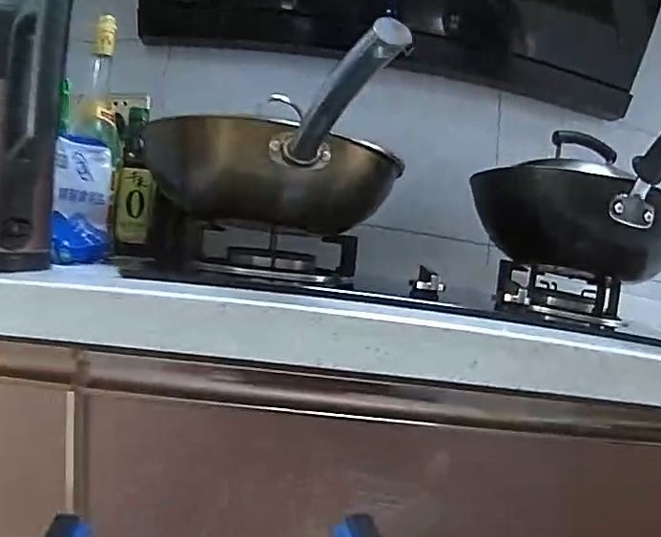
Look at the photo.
the dark bottle seen at column 134, row 199 distance to camera (centimetres): 87.9
the surface at column 290, row 390 distance to camera (centimetres): 43.9
the surface at column 578, row 73 distance to camera (centimetres): 97.7
